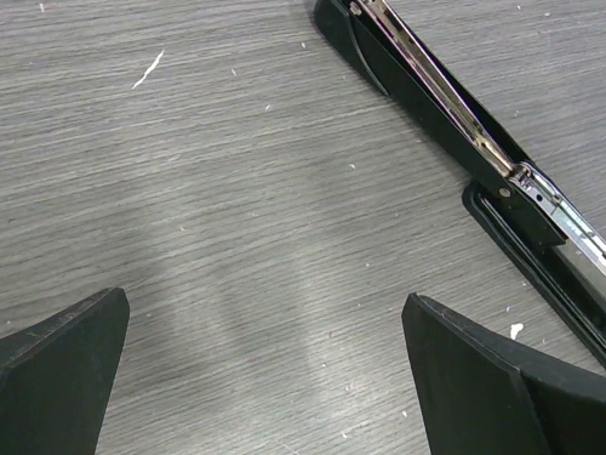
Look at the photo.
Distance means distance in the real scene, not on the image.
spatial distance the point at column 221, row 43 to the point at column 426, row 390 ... 7.7 inches
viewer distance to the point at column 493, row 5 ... 12.1 inches
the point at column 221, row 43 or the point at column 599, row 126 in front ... the point at column 221, row 43
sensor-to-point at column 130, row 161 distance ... 8.6 inches
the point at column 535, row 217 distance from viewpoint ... 10.0 inches
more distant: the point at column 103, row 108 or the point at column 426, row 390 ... the point at column 103, row 108
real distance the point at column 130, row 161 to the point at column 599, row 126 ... 11.5 inches
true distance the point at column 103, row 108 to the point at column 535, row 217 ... 8.8 inches
